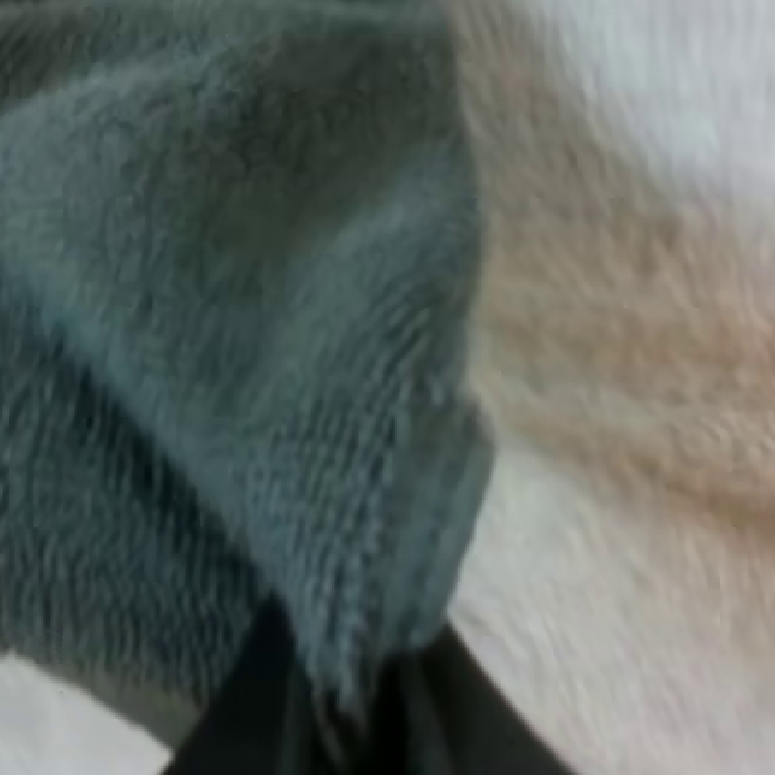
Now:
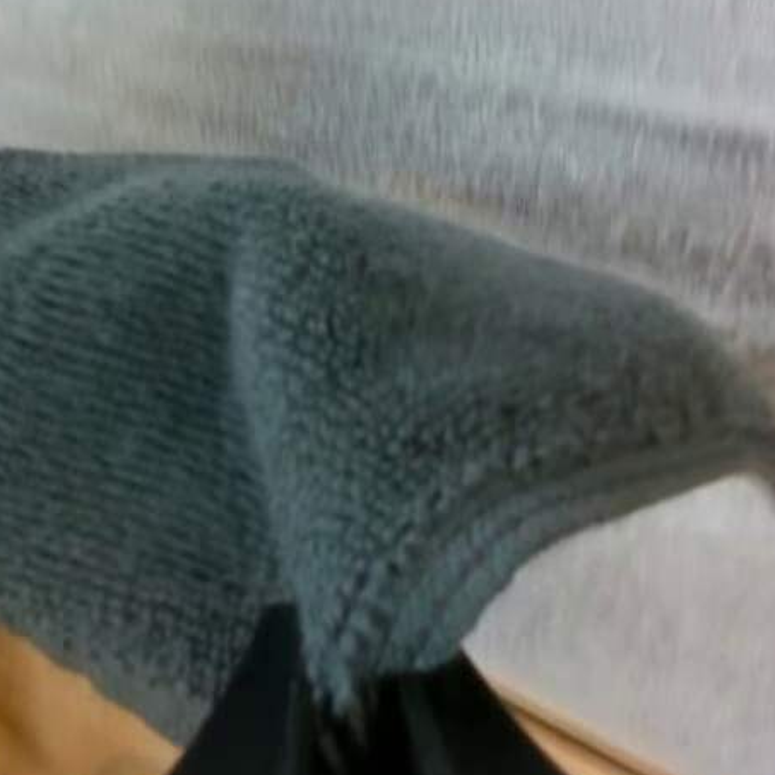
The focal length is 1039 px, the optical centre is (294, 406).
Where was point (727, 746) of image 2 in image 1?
out of view
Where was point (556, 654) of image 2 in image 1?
out of view
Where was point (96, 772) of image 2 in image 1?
out of view
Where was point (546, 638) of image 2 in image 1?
out of view
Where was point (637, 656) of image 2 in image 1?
out of view
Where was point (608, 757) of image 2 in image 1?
out of view
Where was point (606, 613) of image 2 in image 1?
out of view
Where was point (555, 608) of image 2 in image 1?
out of view
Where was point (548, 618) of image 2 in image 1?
out of view
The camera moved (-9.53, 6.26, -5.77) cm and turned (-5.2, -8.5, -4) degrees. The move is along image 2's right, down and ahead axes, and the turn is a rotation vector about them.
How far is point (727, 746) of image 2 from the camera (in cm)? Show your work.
In image 1: out of view, so can't triangulate
Depth by eye ~ 34.7 cm
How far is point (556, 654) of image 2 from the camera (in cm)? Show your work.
In image 1: out of view, so can't triangulate
Depth by eye ~ 38.0 cm
